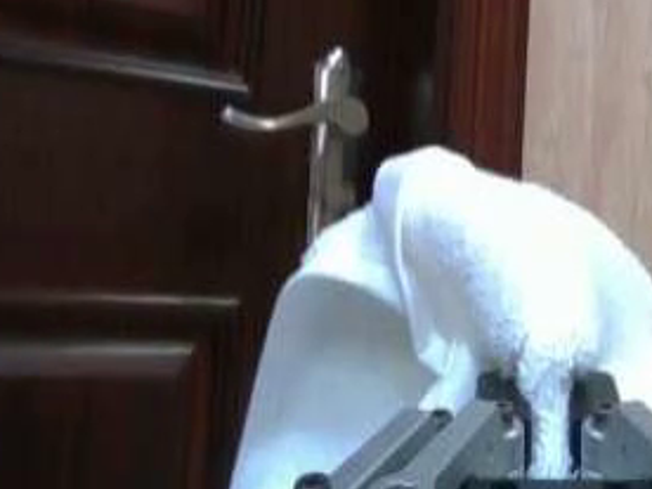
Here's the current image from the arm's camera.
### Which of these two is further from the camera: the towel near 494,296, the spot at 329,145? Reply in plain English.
Given the towel near 494,296 and the spot at 329,145, the farther one from the lens is the spot at 329,145.

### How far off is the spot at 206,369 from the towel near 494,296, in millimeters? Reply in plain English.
From the towel near 494,296 to the spot at 206,369 it is 515 mm.

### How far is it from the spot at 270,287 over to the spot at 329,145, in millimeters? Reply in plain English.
The actual distance between the spot at 270,287 and the spot at 329,145 is close to 106 mm.

